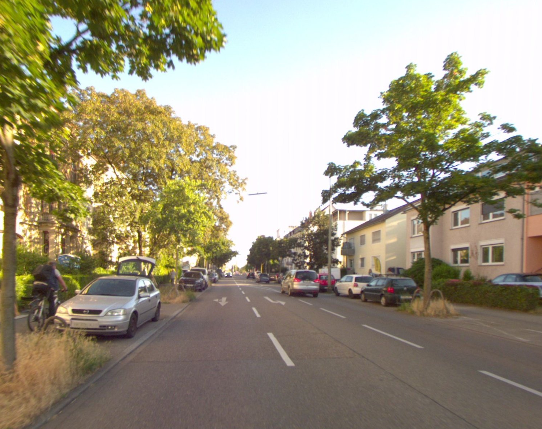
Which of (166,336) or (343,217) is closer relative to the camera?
(166,336)

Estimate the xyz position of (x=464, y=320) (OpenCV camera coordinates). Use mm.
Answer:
(6633, 3736, 11938)

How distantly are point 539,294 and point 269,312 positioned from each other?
32.9 feet

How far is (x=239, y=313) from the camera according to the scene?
1229 cm

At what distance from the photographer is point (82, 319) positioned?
6247 millimetres

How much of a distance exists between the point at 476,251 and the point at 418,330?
67.3 ft

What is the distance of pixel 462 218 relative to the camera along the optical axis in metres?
31.6

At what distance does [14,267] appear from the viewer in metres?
17.0

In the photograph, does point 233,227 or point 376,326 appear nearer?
point 376,326

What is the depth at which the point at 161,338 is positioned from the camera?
7641 mm

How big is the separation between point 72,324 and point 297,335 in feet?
17.1

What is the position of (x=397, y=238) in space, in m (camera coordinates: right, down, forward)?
(14.69, 3.06, 41.60)

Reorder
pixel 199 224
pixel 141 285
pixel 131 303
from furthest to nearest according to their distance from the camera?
pixel 199 224 → pixel 141 285 → pixel 131 303

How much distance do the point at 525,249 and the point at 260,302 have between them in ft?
58.1

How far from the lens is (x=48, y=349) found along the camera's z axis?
4.67 meters

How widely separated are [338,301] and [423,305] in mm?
5800

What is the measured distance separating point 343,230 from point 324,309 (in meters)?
46.2

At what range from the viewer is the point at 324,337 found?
7.86 metres

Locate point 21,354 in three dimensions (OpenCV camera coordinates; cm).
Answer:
(-389, 212, 437)

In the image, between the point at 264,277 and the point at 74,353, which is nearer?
the point at 74,353

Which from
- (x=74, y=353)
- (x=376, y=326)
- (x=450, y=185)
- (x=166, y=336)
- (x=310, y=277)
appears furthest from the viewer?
(x=310, y=277)

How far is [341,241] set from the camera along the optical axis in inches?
2310

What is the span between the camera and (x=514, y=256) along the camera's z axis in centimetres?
2359
